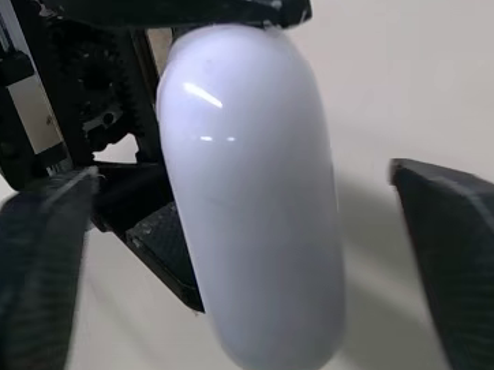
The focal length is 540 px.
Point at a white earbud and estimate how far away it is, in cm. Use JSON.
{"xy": [240, 111], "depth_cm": 7.1}
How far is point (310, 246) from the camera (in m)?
0.076
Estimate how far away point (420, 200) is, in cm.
8.5
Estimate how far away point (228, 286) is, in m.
0.078
